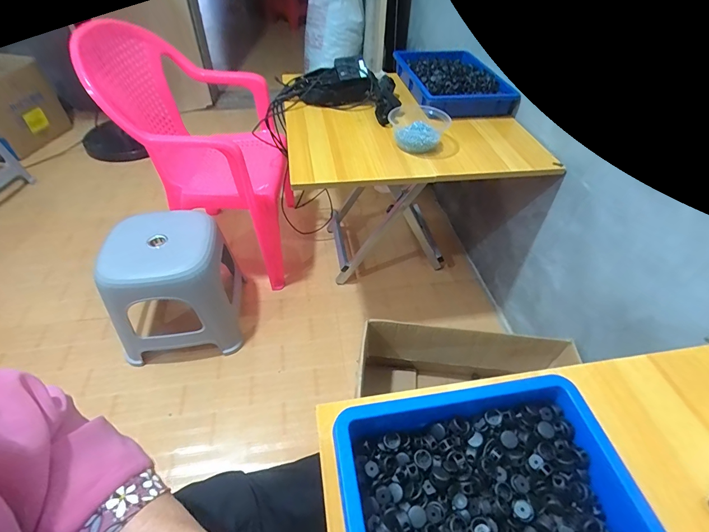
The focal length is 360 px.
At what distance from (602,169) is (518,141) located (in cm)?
21.4

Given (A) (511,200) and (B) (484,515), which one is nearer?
(B) (484,515)

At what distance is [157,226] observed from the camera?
905mm

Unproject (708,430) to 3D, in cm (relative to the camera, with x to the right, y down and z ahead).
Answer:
(40.0, 18.6, 41.2)

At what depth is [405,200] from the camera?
0.991 metres

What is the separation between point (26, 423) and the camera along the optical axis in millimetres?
227

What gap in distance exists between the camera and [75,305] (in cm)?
115.1

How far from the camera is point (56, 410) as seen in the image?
24.7 cm

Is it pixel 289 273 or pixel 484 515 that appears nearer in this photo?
pixel 484 515

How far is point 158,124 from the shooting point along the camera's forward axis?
1.033 meters

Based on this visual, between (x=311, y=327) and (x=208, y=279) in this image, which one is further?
(x=311, y=327)

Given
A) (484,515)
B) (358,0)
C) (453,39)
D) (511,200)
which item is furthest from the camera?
(358,0)

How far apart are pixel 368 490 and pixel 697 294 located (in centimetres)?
58.9

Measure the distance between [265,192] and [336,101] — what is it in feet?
1.037

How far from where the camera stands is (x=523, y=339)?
0.847 meters

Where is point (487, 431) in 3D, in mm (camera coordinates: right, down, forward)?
(135, 168, 369)

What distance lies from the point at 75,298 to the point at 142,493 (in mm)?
1185

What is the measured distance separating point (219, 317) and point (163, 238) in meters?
0.240

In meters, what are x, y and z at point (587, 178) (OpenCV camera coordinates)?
(0.484, -0.182, 0.757)

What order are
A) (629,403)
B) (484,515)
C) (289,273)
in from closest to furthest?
(484,515) → (629,403) → (289,273)

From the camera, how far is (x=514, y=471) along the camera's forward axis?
13.72 inches

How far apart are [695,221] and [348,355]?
0.774 meters

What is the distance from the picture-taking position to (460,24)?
133.4 centimetres
